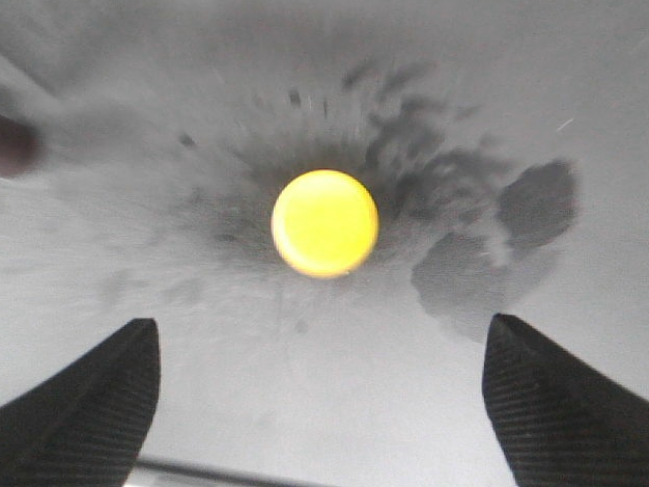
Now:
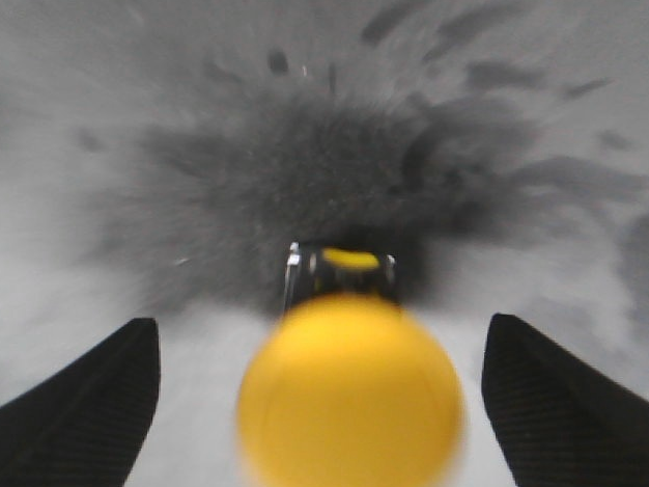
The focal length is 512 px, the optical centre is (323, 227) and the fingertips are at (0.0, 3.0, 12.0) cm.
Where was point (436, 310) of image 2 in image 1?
[386, 247]
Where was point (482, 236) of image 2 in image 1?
[413, 198]
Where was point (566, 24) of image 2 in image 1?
[457, 74]
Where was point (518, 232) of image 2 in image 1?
[435, 194]
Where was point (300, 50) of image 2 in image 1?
[307, 90]
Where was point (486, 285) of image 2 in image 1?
[416, 228]
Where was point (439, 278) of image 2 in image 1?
[386, 227]
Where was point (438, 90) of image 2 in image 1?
[385, 111]
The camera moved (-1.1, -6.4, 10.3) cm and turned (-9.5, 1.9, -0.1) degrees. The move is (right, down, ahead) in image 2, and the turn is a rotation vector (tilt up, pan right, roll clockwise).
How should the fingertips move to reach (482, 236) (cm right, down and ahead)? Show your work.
Same point in image 1: (413, 198)
Lens distortion: small
Without the rotation = (413, 198) rotated by (9.5, -1.9, 0.1) degrees = (398, 112)
Disparity in y = 112 - 236 = -124 px
Pixels from centre = 112 - 227 = -115 px
Depth = (focal length * move down - pixels from centre * move ahead) / disparity = (512 * (-6.4) - (-115) * 10.3) / (-124) = (-3276.8 - (-1184.5)) / (-124) = -2092.3 / (-124) = 16.9 cm
Right of the camera = (x - centre x) * depth / focal length = (482 - 323) * 16.9 / 512 = 5.2 cm
Down from the camera = (y - centre y) * depth / focal length = (236 - 227) * 16.9 / 512 = 0.3 cm
From the fingertips = (right, down, depth) - fingertips = (5.2, 0.3, 16.9) - (0.0, 3.0, 12.0) = (5.2, -2.7, 4.9) cm
If I closed now, would that point be between the fingertips? no
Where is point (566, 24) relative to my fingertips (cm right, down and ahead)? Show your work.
Same point in image 1: (457, 74)
Lens distortion: small
Without the rotation = (457, 74) rotated by (9.5, -1.9, 0.1) degrees = (448, -22)
Disparity in x = 448 - 566 = -118 px
Pixels from centre = 448 - 323 = 125 px
Depth = (focal length * move right - pixels from centre * move ahead) / disparity = (512 * (-1.1) - 125 * 10.3) / (-118) = (-563.2 - 1287.5) / (-118) = -1850.7 / (-118) = 15.7 cm
Right of the camera = (x - centre x) * depth / focal length = (566 - 323) * 15.7 / 512 = 7.5 cm
Down from the camera = (y - centre y) * depth / focal length = (24 - 227) * 15.7 / 512 = -6.2 cm
From the fingertips = (right, down, depth) - fingertips = (7.5, -6.2, 15.7) - (0.0, 3.0, 12.0) = (7.5, -9.2, 3.7) cm
If I closed now, would that point be between the fingertips? no
